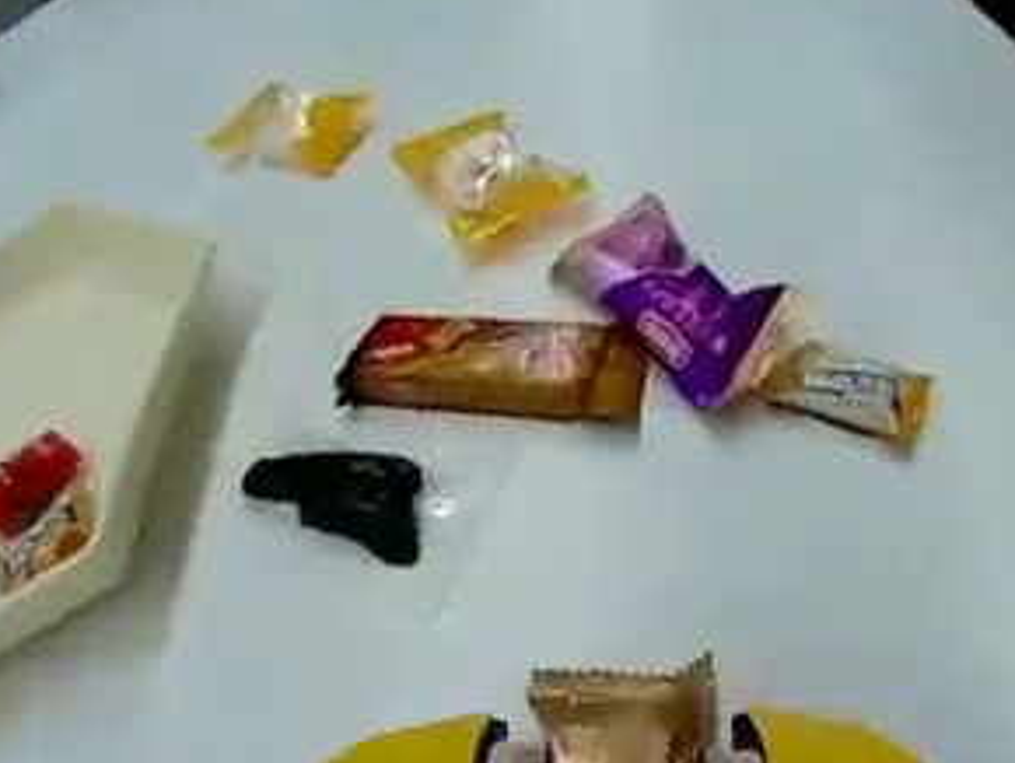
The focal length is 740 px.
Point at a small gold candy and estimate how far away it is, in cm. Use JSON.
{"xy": [852, 397], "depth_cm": 18.6}
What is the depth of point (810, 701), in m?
0.145
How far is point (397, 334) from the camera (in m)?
0.207
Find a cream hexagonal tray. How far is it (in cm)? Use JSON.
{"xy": [75, 334], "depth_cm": 23.6}
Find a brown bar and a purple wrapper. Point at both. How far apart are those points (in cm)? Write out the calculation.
Brown bar: pixel (495, 365), depth: about 19.8 cm
Purple wrapper: pixel (670, 299), depth: about 20.2 cm
Offset in the image plane: about 5.1 cm
Depth offset = 20.2 - 19.8 = 0.4 cm
Distance = sqrt(offset in the image plane^2 + depth offset^2) = sqrt(5.1^2 + 0.4^2) = 5.1 cm
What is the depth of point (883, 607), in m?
0.158
